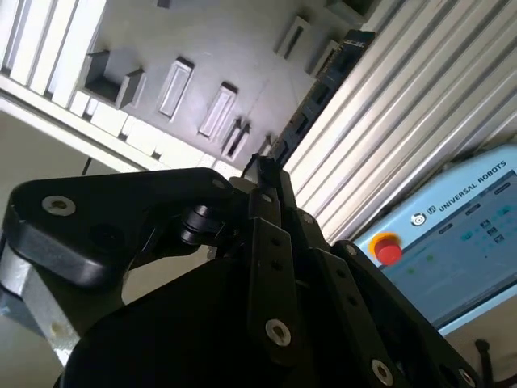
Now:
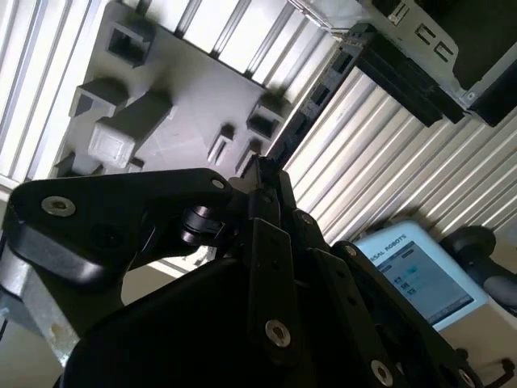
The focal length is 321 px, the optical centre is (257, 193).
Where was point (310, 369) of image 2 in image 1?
on the gripper
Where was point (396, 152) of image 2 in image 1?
[497, 57]
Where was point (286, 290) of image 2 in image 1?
on the gripper
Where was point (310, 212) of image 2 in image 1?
[386, 139]
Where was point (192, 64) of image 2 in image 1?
out of view
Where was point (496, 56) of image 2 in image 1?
out of view
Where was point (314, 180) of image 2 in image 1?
[395, 96]
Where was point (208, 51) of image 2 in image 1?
out of view
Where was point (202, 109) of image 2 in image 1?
out of view
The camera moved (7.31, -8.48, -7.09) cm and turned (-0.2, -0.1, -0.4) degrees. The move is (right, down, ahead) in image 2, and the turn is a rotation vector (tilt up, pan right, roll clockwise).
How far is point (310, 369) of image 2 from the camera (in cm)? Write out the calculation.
In image 1: it moves with the camera, so can't triangulate
Depth ≈ 6.5 cm
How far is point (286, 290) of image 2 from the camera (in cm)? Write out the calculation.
In image 1: it moves with the camera, so can't triangulate
Depth ≈ 7.6 cm
